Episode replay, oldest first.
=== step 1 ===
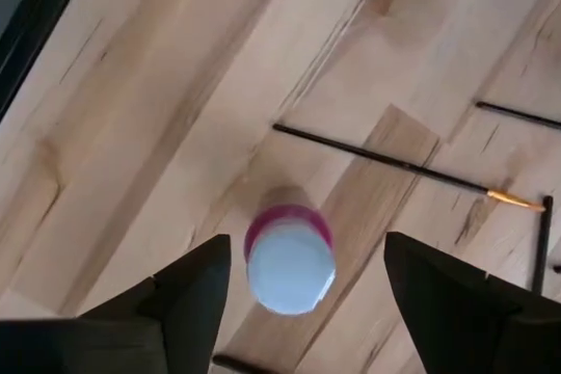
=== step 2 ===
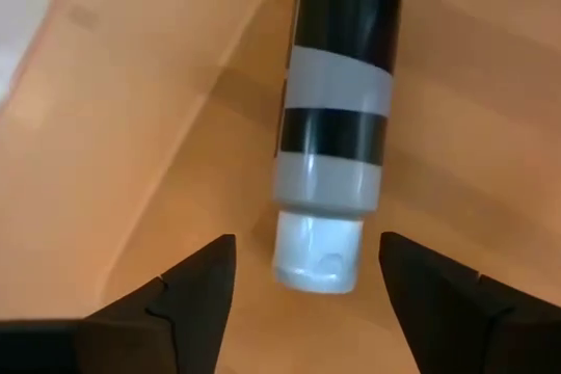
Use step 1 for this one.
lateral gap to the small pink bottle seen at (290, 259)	left 0.008 m
